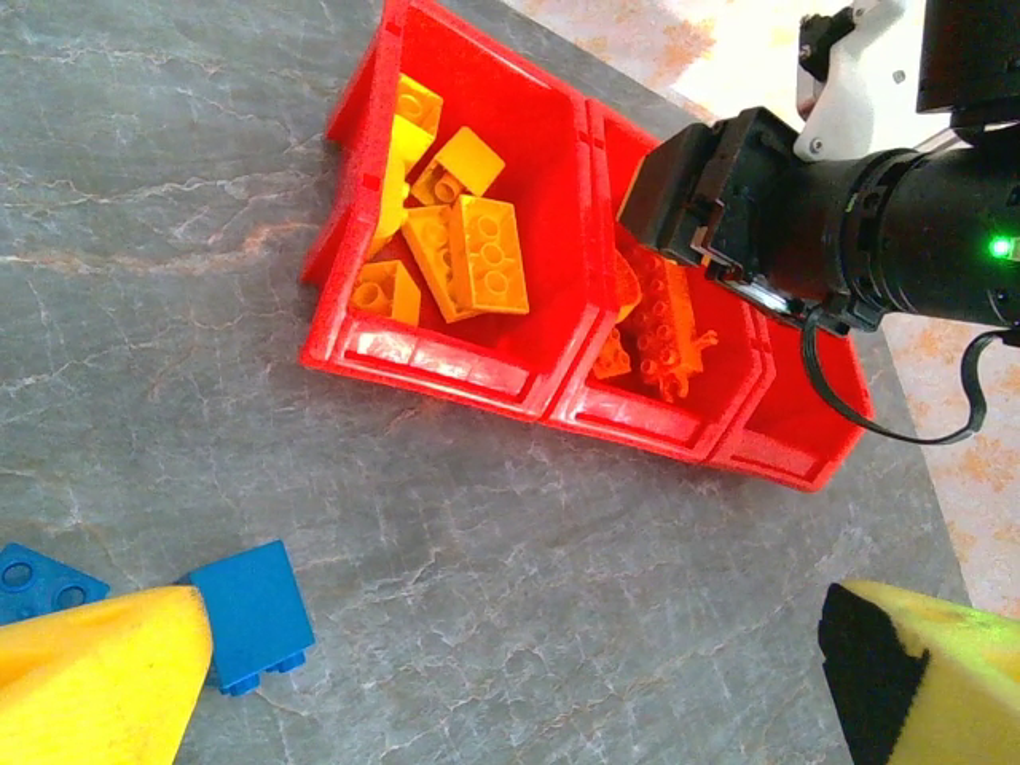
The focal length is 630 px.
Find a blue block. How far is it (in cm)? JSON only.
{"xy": [249, 590], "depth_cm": 20.9}
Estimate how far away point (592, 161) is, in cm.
32.8
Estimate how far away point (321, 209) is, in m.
0.317
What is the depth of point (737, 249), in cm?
25.8
